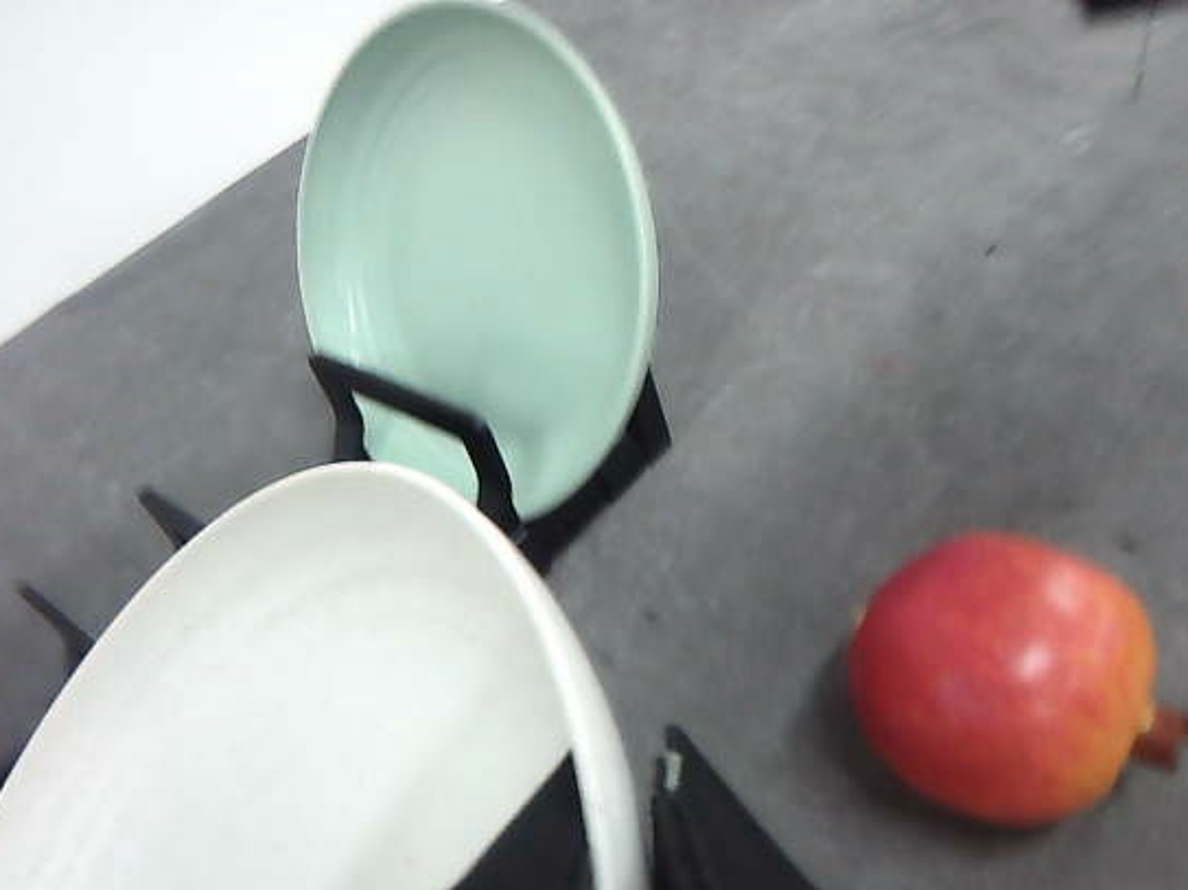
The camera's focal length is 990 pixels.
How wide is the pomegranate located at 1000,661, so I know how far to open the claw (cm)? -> 7.9 centimetres
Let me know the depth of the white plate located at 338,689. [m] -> 0.179 metres
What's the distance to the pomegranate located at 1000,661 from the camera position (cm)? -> 25.1 centimetres
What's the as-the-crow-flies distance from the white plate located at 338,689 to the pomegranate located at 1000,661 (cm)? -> 16.3 centimetres
